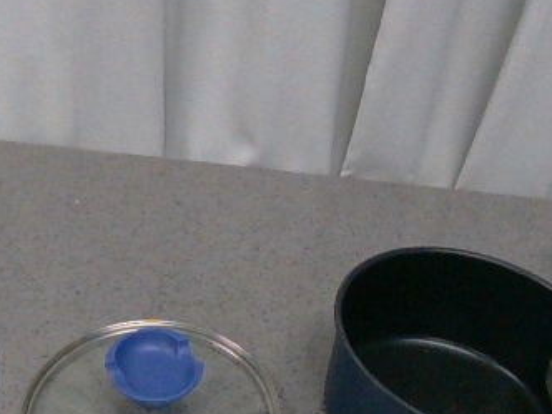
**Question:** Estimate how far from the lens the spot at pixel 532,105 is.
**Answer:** approximately 27.0 in

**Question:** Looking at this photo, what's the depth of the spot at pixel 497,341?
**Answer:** approximately 19.3 in

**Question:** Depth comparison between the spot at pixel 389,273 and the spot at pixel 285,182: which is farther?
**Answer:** the spot at pixel 285,182

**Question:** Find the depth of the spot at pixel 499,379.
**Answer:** approximately 19.2 in

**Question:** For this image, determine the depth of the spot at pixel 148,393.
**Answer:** approximately 15.3 in

